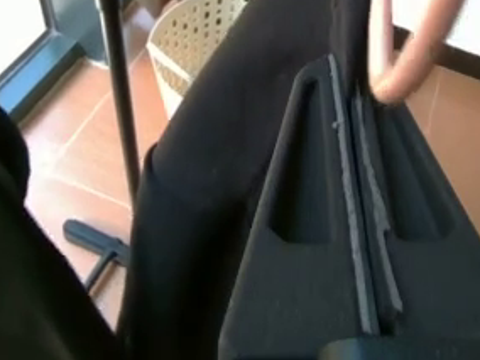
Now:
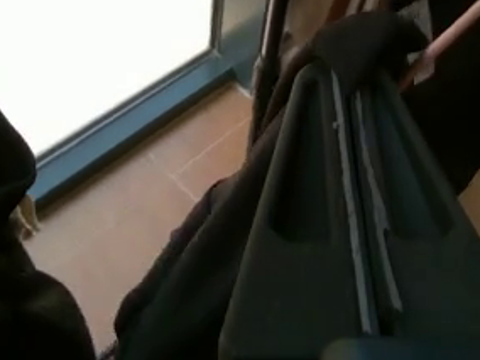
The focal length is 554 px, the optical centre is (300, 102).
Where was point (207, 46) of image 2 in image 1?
[43, 29]
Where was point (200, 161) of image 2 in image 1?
[73, 146]
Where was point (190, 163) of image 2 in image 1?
[62, 151]
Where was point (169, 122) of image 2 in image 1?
[26, 117]
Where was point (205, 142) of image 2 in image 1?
[73, 126]
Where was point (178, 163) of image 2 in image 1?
[49, 155]
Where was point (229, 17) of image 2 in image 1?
out of view
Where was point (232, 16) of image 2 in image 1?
out of view
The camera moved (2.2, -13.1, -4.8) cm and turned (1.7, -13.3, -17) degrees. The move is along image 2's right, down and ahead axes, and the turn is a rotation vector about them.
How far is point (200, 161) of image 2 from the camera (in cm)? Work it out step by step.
Same point in image 1: (73, 146)
Lens distortion: small
Corrected for the turn = (73, 146) rotated by (-1.7, 13.3, 17) degrees = (206, 113)
Shift in y = 113 - 161 = -48 px
Pixels from centre = 113 - 102 = 11 px
Depth = (focal length · move down - pixels from centre · move ahead) / shift = (554 · (-13.1) - 11 · (-4.8)) / (-48) = (-7257.4 - (-52.8)) / (-48) = -7204.6 / (-48) = 150.1 cm
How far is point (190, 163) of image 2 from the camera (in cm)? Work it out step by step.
Same point in image 1: (62, 151)
Lens distortion: small
Corrected for the turn = (62, 151) rotated by (-1.7, 13.3, 17) degrees = (195, 115)
Shift in y = 115 - 163 = -48 px
Pixels from centre = 115 - 102 = 13 px
Depth = (focal length · move down - pixels from centre · move ahead) / shift = (554 · (-13.1) - 13 · (-4.8)) / (-48) = (-7257.4 - (-62.4)) / (-48) = -7195 / (-48) = 149.9 cm
